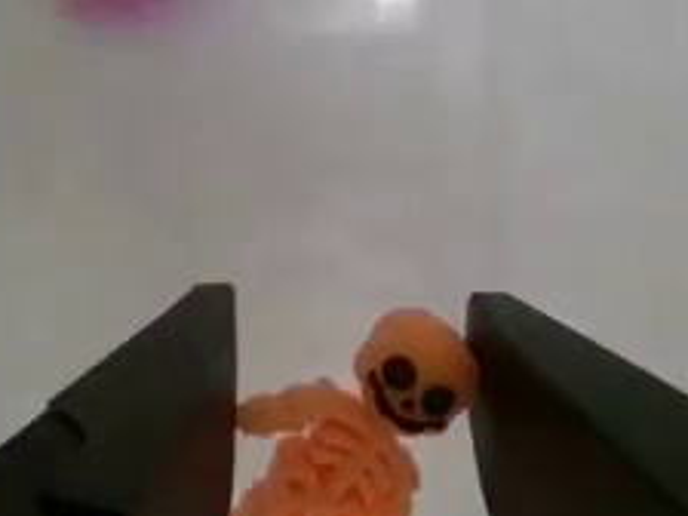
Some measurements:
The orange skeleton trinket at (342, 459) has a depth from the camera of 10 centimeters.
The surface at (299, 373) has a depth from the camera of 23 centimeters.
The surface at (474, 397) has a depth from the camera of 10 centimeters.
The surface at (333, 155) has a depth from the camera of 21 centimeters.
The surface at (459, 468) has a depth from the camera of 24 centimeters.
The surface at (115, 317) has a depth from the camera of 21 centimeters.
